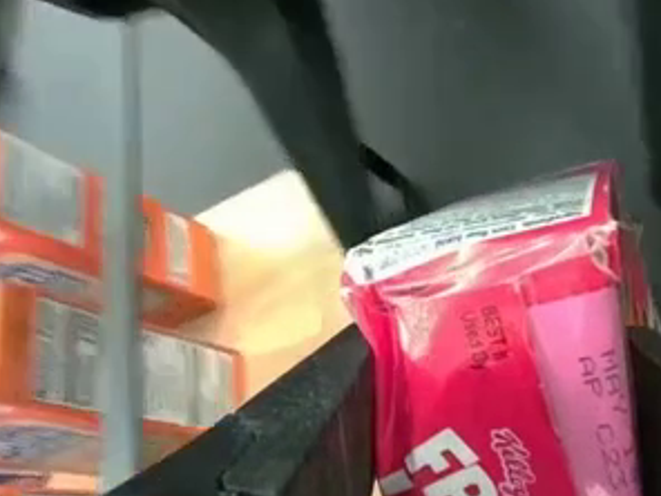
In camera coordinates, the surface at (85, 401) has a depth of 25.8 cm.
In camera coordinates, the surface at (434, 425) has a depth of 8.9 cm.
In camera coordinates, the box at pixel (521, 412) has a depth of 8.5 cm.
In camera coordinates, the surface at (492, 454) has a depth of 8.6 cm.
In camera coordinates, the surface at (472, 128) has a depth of 35.9 cm.
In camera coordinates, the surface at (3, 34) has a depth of 66.0 cm.
